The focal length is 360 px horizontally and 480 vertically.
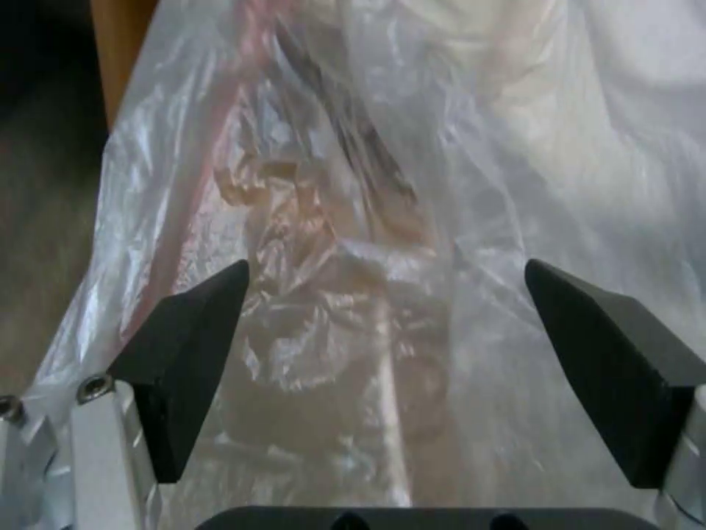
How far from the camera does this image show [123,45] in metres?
0.380

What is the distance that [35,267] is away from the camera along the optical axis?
0.415 meters

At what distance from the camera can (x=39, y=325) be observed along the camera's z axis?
39.0cm
